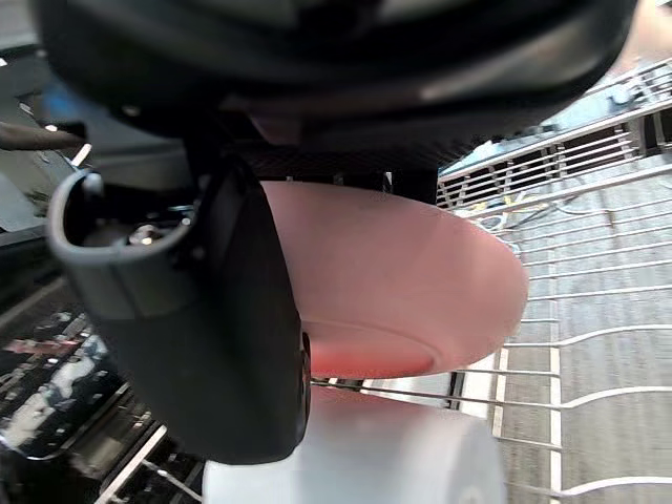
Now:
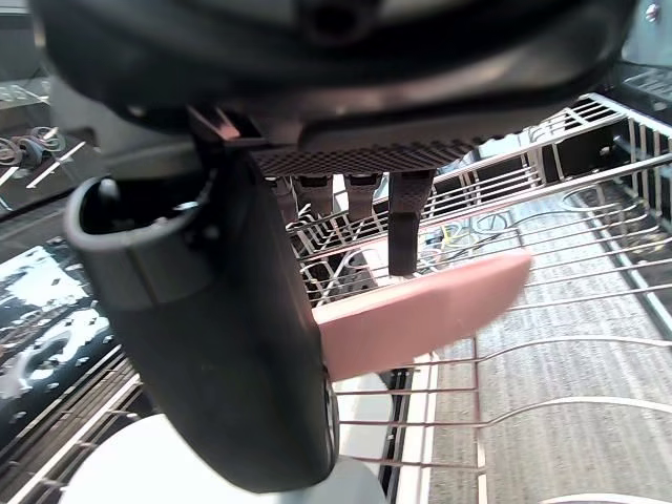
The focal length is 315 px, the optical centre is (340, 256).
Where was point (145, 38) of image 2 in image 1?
on the gripper
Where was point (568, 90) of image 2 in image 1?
on the gripper
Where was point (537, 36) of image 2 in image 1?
on the gripper
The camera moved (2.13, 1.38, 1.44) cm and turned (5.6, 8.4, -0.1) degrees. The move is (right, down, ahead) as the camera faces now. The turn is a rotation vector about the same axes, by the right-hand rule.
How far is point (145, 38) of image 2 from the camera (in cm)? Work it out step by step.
Same point in image 1: it moves with the camera, so can't triangulate
Depth by eye ≈ 4.2 cm
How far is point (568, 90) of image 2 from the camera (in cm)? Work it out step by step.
Same point in image 1: it moves with the camera, so can't triangulate
Depth by eye ≈ 5.2 cm
